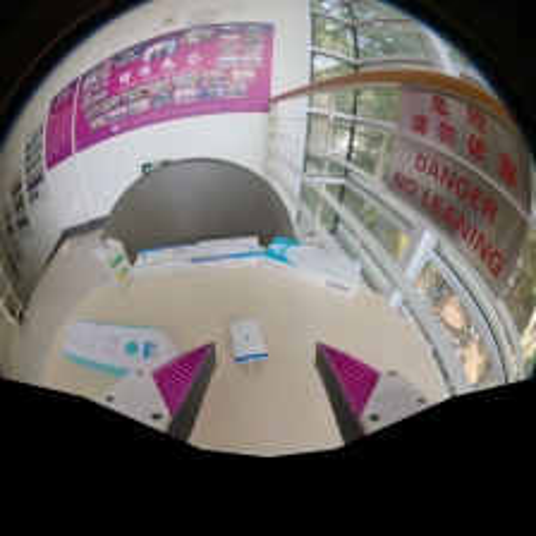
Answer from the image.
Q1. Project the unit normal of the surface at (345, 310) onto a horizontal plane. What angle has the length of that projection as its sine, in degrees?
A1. About 0 deg.

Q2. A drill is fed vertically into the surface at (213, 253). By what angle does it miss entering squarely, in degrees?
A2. About 1 deg.

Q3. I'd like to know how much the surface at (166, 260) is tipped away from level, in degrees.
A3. About 2 deg.

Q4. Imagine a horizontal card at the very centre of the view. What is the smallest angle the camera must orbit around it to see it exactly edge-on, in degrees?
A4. About 42 deg.

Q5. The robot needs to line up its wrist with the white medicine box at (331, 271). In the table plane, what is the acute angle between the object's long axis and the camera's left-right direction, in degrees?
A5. About 23 deg.

